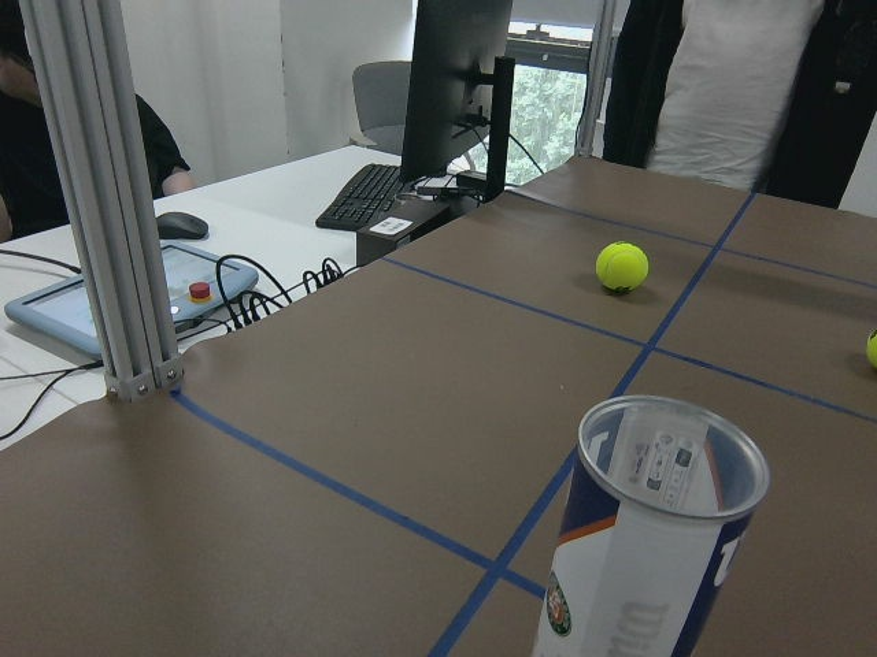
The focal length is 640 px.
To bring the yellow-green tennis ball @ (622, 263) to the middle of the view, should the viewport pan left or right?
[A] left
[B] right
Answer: B
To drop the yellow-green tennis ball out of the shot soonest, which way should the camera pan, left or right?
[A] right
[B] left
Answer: B
